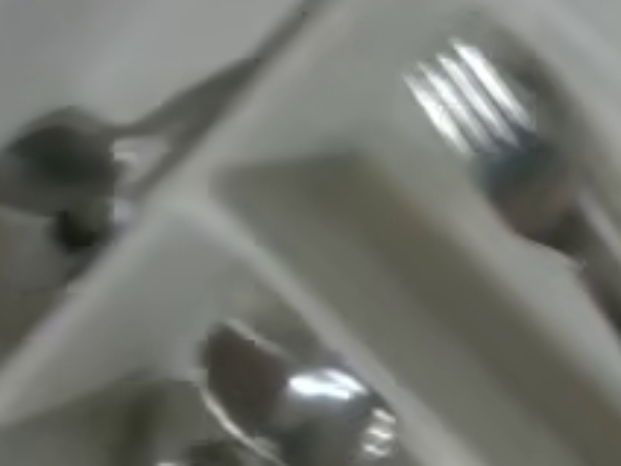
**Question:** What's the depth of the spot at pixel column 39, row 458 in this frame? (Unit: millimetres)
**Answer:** 299 millimetres

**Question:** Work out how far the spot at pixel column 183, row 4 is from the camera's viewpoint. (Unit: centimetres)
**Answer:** 32.7 centimetres

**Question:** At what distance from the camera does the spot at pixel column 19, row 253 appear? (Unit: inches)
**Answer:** 13.4 inches

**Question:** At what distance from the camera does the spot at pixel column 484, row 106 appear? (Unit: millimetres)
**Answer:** 280 millimetres

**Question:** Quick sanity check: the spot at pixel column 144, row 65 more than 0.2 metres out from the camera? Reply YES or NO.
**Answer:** YES

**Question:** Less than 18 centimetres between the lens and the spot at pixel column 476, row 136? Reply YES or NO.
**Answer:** NO

